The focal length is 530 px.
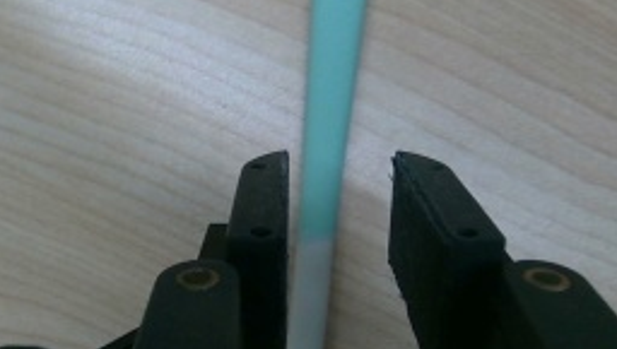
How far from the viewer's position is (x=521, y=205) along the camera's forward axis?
141 millimetres

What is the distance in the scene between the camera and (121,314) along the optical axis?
136 millimetres

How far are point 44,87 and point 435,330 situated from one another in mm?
118

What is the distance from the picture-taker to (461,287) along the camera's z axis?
75 millimetres

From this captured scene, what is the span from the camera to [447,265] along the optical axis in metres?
0.075

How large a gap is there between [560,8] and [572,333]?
0.113m

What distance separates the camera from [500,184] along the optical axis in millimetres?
141

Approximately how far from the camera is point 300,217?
138 mm

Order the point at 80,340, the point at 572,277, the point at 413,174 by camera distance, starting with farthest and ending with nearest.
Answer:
the point at 80,340 > the point at 413,174 > the point at 572,277

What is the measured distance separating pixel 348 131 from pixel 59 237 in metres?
0.082

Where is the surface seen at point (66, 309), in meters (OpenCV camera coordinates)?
(-0.063, 0.035, 0.136)

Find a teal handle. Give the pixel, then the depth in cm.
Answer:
(336,54), 14.0 cm

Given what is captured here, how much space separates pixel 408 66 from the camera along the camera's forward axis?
143 mm

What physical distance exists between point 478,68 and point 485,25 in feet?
0.041

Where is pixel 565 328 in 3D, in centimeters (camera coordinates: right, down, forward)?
(3.0, 1.8, 6.2)

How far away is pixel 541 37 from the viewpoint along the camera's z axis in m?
0.144

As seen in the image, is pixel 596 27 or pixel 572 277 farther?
pixel 596 27

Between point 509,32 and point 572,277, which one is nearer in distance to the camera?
point 572,277
